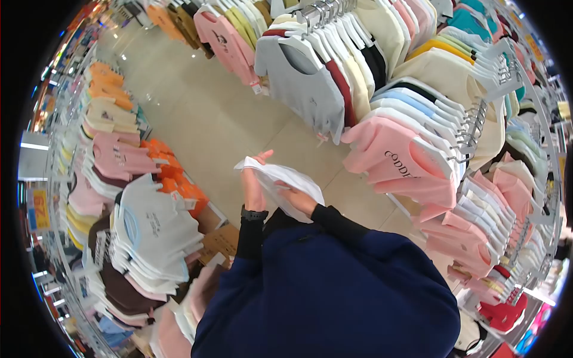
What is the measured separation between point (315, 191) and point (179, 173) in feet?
4.687

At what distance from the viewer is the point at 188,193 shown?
1231 mm

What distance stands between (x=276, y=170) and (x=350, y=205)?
128.0cm

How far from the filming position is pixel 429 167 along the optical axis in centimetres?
44.1

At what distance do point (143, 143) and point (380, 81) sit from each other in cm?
176.0

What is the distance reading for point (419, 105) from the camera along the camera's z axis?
15.83 inches

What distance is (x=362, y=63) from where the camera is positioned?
0.437 m

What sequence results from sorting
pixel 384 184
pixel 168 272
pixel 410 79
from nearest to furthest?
pixel 410 79, pixel 168 272, pixel 384 184

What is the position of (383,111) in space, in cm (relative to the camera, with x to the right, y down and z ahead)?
(23.3, -20.8, 44.5)

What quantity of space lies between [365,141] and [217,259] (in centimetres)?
97.1

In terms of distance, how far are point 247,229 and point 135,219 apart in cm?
55.4

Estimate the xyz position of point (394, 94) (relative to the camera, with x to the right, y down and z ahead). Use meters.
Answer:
(0.282, -0.271, 0.445)

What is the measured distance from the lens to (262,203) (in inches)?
16.58

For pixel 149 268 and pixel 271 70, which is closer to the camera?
pixel 149 268

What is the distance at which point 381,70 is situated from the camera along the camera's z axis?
469 millimetres

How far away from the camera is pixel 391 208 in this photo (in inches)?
57.45

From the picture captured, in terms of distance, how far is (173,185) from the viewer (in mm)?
1083

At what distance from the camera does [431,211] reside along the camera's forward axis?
59.0cm

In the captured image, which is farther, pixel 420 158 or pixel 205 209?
pixel 205 209

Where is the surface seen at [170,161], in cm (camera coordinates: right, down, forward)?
(-117.8, -22.0, 134.7)

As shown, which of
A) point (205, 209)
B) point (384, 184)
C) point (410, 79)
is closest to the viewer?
point (410, 79)

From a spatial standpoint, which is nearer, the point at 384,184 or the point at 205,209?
the point at 384,184

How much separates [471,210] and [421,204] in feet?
0.789
